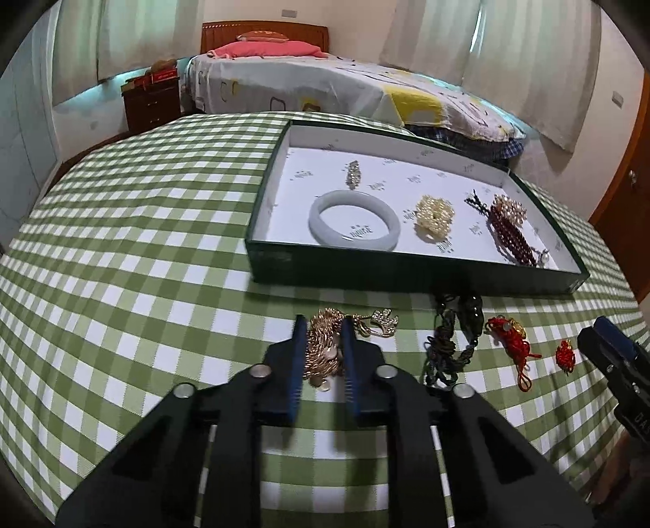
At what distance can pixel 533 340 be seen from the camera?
0.136 m

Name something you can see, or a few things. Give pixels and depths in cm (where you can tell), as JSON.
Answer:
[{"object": "gold crown brooch", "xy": [384, 323], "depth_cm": 13.8}, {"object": "pale jade bangle", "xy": [354, 221]}]

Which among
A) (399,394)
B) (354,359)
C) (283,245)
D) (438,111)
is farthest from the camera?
(438,111)

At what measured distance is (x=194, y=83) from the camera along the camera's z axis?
129.1cm

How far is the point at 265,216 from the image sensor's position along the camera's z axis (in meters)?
0.162

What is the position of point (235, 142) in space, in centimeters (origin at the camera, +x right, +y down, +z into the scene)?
(-11.5, -15.4, 28.1)

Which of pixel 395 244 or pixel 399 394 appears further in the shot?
pixel 395 244

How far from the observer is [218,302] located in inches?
5.23

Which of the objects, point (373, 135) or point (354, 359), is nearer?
point (354, 359)

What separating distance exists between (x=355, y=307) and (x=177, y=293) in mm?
107

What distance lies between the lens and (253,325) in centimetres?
12.8

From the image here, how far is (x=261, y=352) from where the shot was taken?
0.118 metres

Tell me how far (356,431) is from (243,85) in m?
1.124

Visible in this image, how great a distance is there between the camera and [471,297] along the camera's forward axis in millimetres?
143

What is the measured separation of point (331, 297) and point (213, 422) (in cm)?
9.8

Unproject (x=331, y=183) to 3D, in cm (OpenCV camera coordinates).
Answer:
(0.7, -7.4, 22.7)

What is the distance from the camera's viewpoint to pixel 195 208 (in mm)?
185

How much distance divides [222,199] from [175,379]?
149 millimetres
